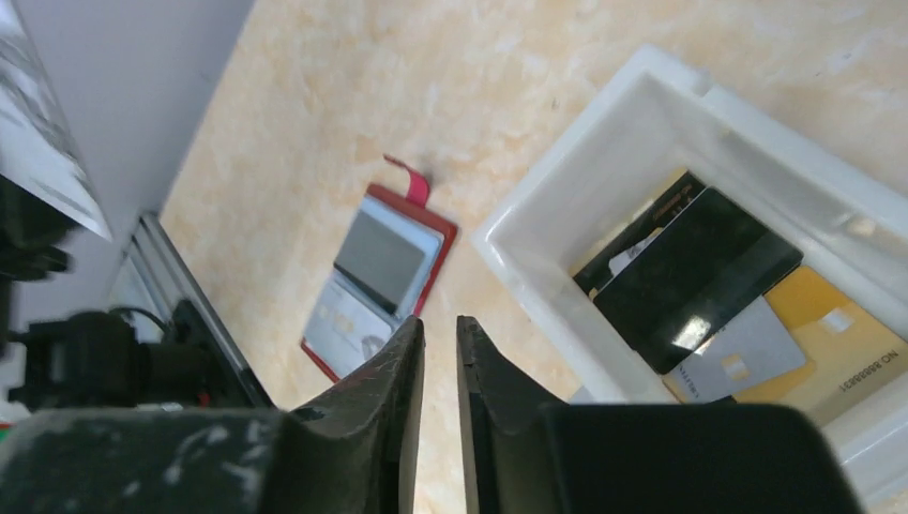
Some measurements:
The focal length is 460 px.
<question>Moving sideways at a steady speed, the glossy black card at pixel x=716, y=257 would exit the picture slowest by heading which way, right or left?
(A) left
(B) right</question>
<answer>(A)</answer>
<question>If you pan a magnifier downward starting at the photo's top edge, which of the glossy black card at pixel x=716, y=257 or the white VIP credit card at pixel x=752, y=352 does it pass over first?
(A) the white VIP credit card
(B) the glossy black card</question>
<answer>(B)</answer>
